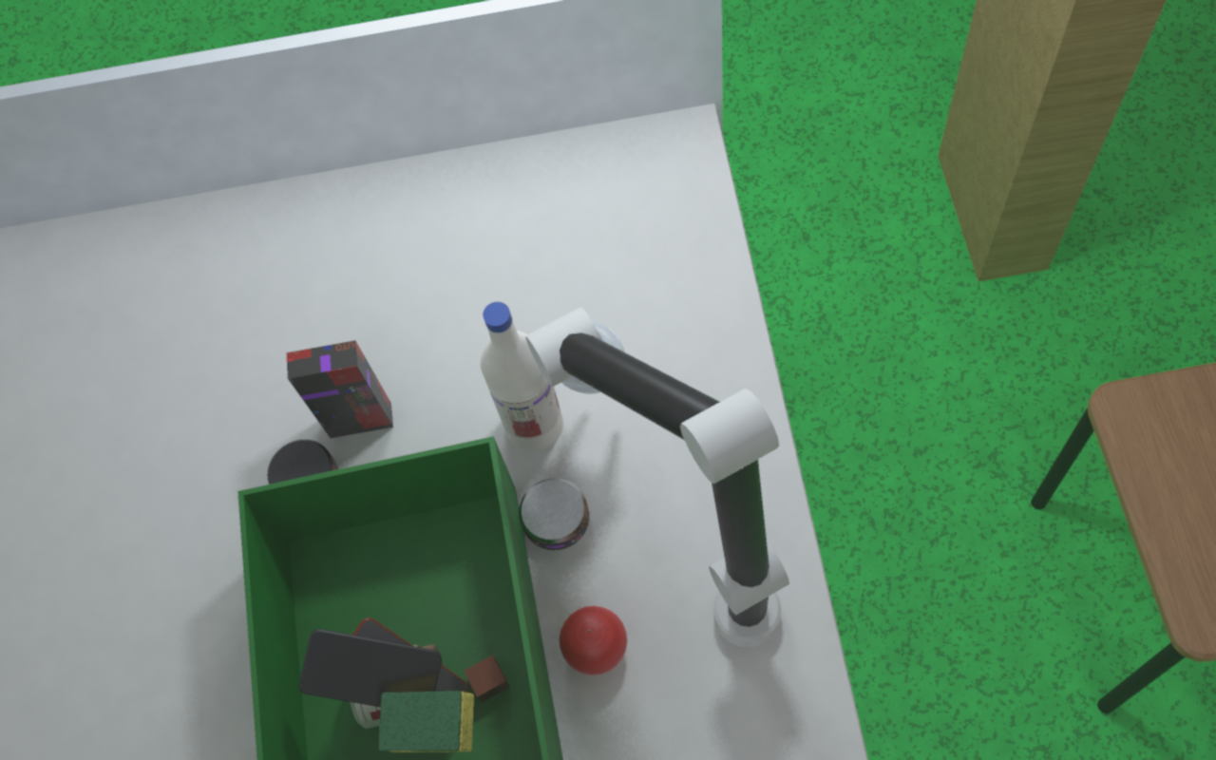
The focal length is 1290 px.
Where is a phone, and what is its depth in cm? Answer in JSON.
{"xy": [365, 668], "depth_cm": 140.2}
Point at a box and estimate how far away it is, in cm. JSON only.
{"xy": [340, 389], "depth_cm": 156.3}
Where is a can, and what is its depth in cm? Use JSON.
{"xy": [554, 514], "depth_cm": 157.4}
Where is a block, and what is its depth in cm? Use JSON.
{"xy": [486, 678], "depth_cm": 149.3}
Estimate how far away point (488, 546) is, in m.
1.597
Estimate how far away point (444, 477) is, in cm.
153.9
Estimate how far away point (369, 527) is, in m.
1.621
